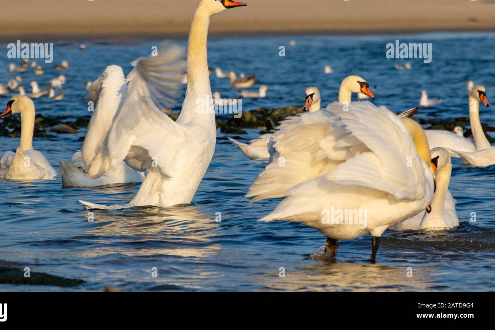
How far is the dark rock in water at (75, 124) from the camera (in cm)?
1337.5
